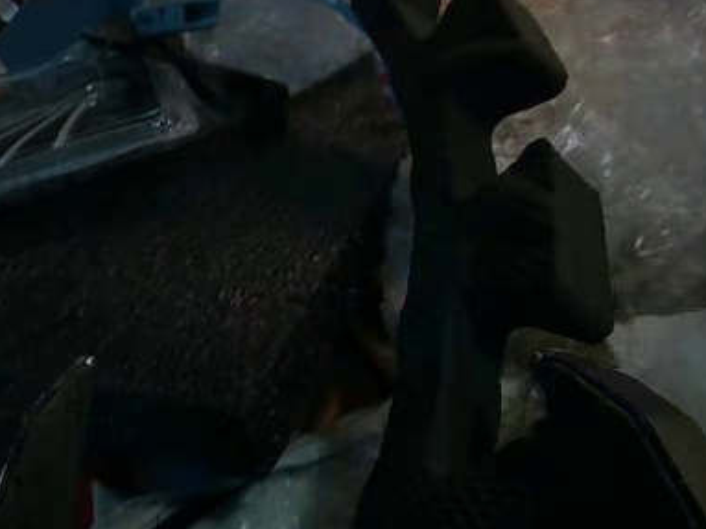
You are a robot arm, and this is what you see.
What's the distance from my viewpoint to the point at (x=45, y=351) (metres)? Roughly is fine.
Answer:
0.17 m
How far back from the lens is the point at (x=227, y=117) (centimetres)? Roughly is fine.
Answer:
25 cm
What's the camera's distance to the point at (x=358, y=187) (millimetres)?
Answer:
218 mm
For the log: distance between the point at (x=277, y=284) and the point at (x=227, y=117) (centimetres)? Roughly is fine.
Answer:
9 cm
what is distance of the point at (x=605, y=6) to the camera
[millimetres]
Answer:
207 mm
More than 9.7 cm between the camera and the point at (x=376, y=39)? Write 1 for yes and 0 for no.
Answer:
1
